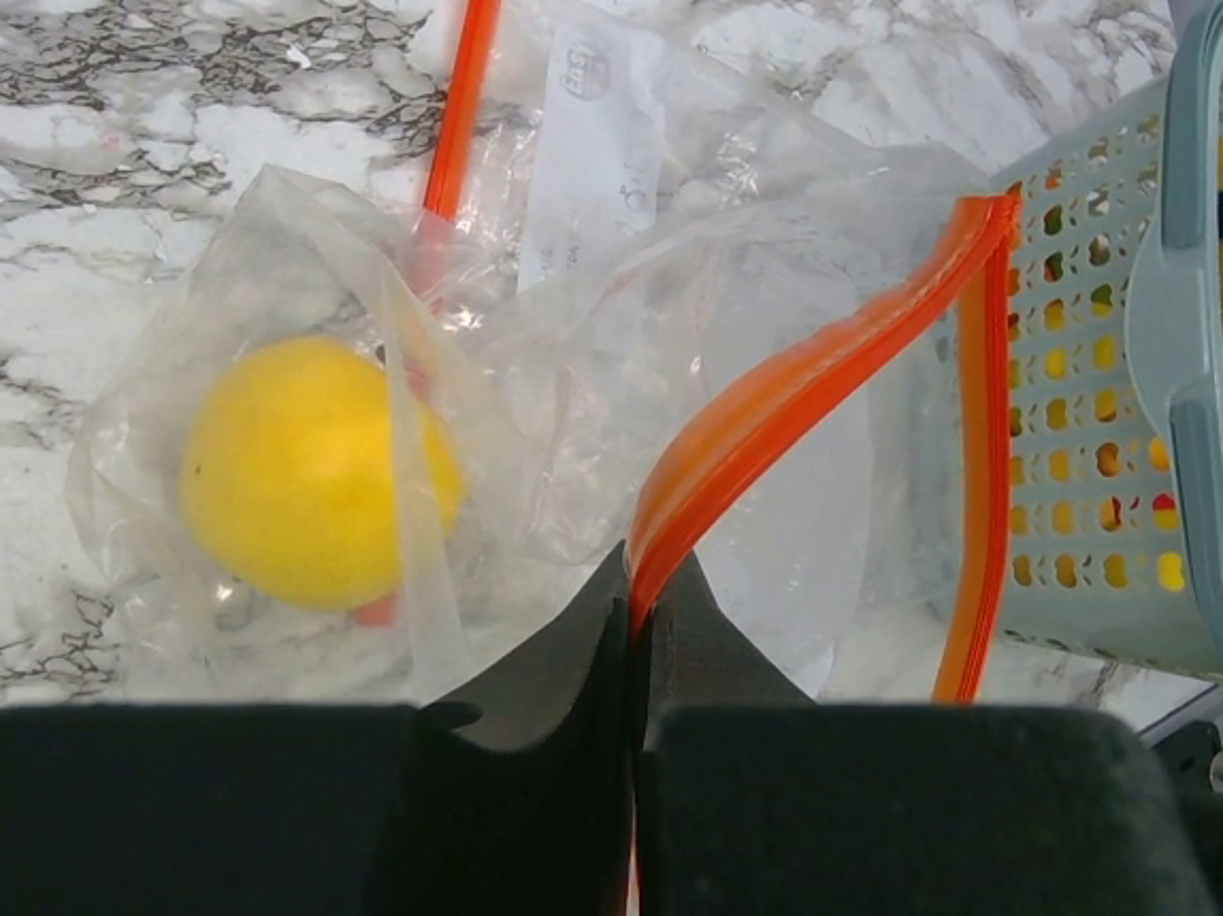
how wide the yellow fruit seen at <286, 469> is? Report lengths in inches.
2.3 inches wide.
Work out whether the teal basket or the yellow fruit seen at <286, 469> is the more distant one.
The teal basket, I'd say.
